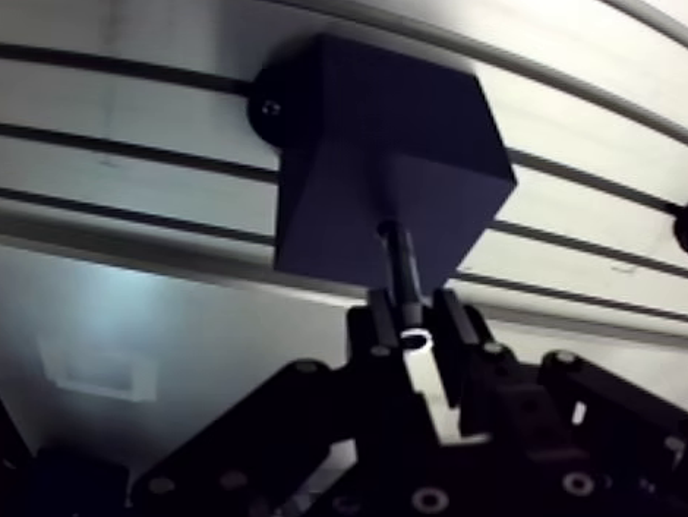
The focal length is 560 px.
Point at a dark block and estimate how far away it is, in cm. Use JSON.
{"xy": [395, 151], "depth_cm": 18.5}
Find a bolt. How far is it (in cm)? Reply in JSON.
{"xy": [576, 482], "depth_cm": 8.0}
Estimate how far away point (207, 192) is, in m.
0.295
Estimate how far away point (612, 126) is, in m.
0.253
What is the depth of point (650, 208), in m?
0.298
